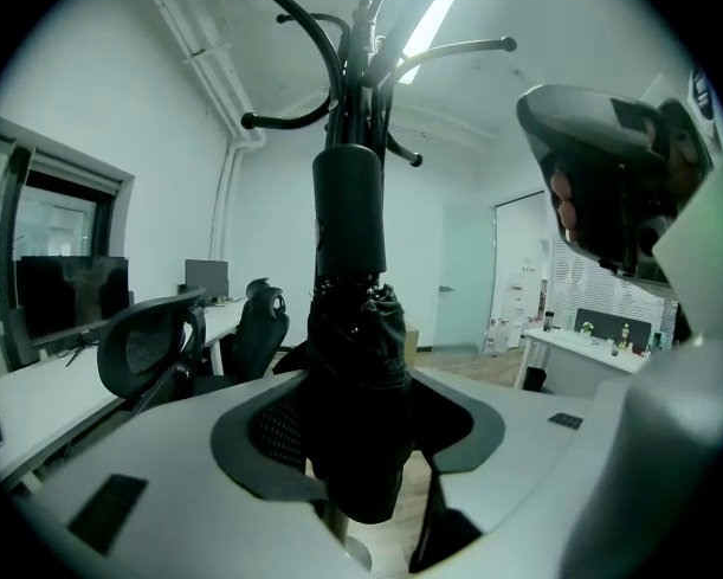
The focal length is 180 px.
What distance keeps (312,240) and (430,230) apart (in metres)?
1.667

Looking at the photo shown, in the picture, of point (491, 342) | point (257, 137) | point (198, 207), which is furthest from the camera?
point (491, 342)

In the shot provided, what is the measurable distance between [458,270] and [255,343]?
2729mm

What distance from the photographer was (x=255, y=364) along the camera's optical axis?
91.4 cm

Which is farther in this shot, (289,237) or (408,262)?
(408,262)

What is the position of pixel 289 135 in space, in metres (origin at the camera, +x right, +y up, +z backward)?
(-1.008, 2.164, -1.922)

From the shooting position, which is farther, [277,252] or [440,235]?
[440,235]

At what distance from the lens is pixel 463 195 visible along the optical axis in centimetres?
246.2

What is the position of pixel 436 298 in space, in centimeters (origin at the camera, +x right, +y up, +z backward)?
(112.7, -14.8, -259.7)

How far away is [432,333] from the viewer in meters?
2.657

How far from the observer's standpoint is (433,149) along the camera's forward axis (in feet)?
7.577

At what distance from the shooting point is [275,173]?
1.967 meters

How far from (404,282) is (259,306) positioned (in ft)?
6.352

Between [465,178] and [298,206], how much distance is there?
268.2 cm

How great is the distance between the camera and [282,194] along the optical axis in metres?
2.027

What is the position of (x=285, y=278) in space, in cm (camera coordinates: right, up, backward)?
(-97.2, 13.4, -218.4)

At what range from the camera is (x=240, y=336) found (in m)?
1.145

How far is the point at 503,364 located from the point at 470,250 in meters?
1.777

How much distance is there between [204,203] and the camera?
4.768ft

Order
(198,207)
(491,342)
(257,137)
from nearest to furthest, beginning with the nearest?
(198,207), (257,137), (491,342)

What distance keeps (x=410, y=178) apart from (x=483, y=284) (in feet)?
6.559

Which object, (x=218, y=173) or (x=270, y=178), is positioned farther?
(x=270, y=178)

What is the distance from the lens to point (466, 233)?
2493mm
